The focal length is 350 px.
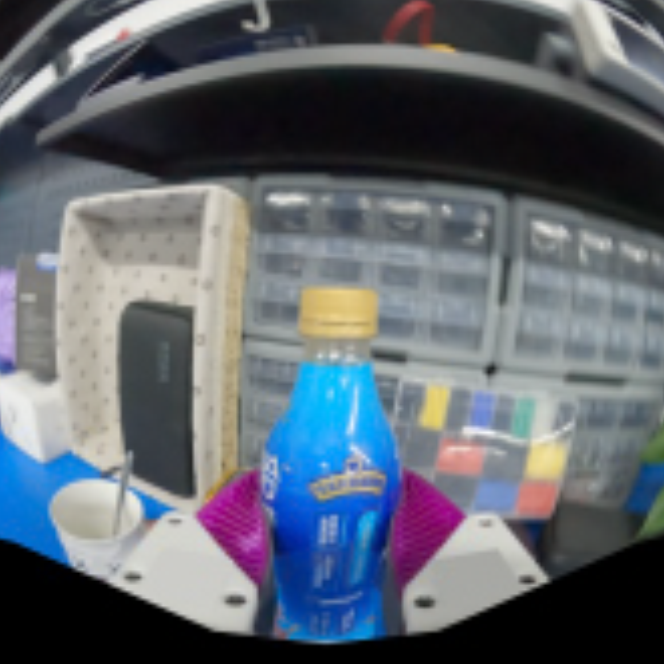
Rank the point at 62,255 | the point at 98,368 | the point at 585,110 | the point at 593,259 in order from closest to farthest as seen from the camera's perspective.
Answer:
the point at 585,110 < the point at 593,259 < the point at 62,255 < the point at 98,368

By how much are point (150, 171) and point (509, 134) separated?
577 mm

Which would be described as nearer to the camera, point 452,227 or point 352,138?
point 452,227

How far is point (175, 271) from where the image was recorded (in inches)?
15.33

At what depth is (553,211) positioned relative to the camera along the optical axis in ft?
0.998

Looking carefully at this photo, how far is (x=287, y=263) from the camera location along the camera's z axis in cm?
37.9

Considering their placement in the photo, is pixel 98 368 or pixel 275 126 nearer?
pixel 275 126

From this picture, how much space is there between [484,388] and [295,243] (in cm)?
24.8

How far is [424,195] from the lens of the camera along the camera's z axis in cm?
33.7

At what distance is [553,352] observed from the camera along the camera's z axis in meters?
0.326

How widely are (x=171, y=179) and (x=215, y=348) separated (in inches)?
17.31

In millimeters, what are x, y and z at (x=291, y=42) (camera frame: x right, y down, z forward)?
(-53, -390, 349)

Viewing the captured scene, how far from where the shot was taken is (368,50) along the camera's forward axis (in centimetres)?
20.0

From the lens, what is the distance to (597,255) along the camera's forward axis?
300 mm

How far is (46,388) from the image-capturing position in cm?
37.6

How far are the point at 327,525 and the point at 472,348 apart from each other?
28.9 cm

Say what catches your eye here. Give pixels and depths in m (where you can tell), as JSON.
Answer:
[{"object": "clear plastic cup", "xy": [521, 440]}, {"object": "blue plastic bottle", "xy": [332, 480], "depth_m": 0.098}, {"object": "white cup", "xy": [94, 517], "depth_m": 0.212}, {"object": "tall white woven box", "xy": [134, 251], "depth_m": 0.401}]

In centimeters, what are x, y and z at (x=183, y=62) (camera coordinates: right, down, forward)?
(-23.4, -42.3, 38.8)
